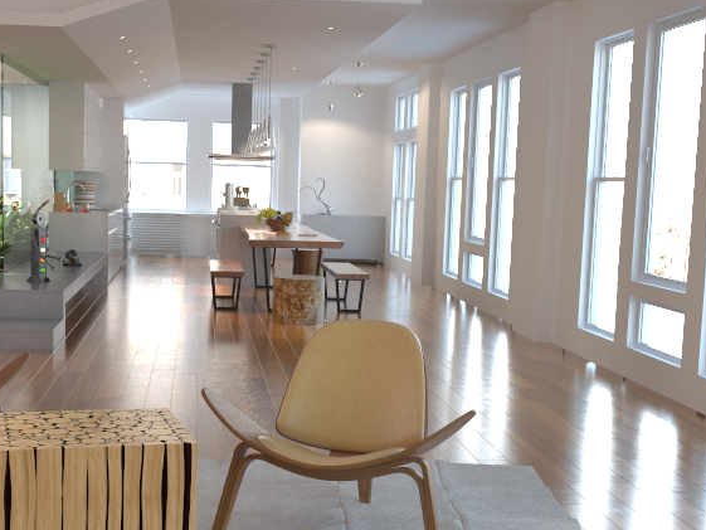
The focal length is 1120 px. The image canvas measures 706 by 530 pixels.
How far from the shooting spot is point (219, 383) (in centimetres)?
682

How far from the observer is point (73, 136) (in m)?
12.5

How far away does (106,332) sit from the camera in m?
8.81

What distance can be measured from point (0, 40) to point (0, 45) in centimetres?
37

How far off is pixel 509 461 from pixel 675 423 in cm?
144

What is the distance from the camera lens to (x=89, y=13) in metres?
7.77

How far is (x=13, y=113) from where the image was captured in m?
10.1

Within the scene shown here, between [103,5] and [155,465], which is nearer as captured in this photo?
[155,465]

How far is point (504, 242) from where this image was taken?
1096 centimetres

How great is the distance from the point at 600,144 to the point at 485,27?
2493 millimetres

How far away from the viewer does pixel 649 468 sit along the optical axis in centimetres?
513

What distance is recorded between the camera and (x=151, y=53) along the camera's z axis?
10945 mm

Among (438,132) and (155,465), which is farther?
(438,132)

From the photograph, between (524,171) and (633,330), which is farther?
(524,171)

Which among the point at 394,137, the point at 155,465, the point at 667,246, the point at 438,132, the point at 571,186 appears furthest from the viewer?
the point at 394,137

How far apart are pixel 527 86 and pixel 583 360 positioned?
2605mm

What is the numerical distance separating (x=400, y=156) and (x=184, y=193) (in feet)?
11.9

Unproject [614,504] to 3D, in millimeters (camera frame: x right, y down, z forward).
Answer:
(1053, 965, 4522)

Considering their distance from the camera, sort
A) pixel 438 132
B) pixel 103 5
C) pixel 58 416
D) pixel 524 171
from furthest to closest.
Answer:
pixel 438 132 > pixel 524 171 > pixel 103 5 > pixel 58 416

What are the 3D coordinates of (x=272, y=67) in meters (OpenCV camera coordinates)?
(-0.93, -2.26, 12.87)

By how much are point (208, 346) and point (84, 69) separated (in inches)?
156

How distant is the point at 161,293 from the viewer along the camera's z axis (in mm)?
11875

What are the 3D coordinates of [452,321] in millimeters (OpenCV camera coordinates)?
(913, 526, 10353)
